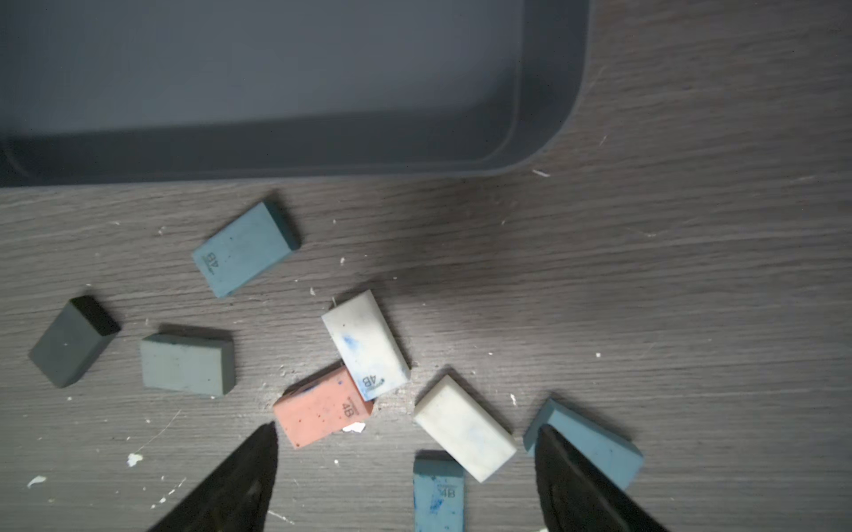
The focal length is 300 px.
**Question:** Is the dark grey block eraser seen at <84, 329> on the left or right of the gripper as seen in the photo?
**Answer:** Hmm, left.

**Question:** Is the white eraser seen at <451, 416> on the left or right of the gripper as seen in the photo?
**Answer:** Hmm, right.

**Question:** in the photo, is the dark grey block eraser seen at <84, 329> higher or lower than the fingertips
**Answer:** The dark grey block eraser seen at <84, 329> is higher in the photo.

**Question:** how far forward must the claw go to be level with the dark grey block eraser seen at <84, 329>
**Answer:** About 2.5 inches, forward only.

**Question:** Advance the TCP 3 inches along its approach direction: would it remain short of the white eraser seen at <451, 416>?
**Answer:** no

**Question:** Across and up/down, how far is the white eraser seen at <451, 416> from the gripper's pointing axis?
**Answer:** Move the gripper 0.7 inches right and 1.3 inches down.

